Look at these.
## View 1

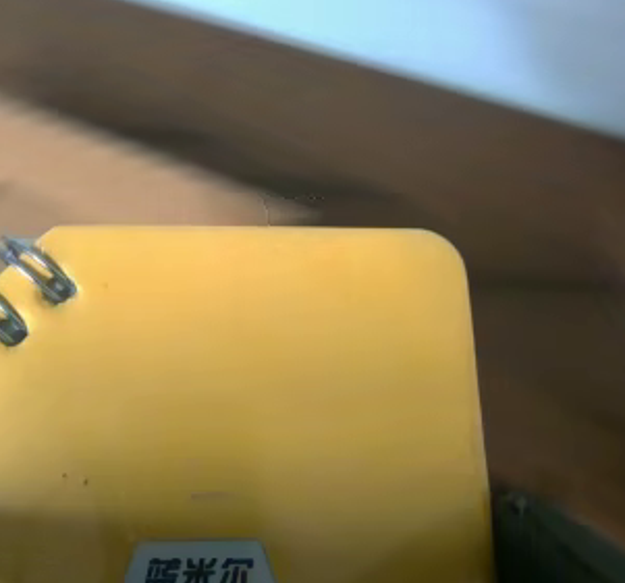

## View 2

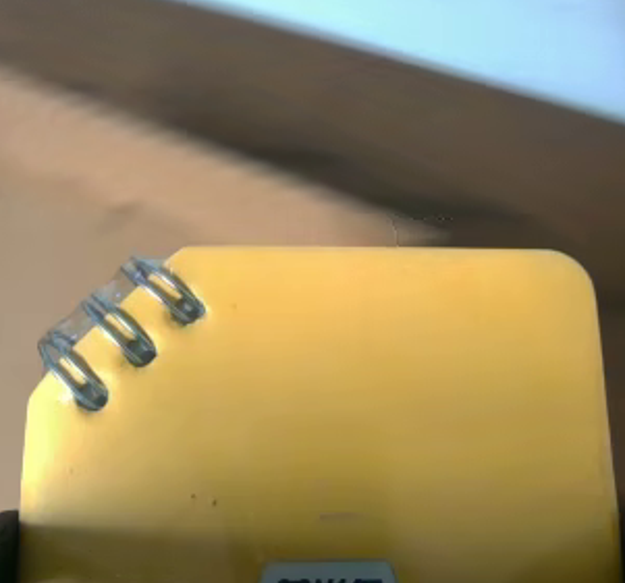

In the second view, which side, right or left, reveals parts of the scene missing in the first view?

Left

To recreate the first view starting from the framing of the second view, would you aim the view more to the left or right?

Right

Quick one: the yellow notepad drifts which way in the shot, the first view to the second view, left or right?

Right

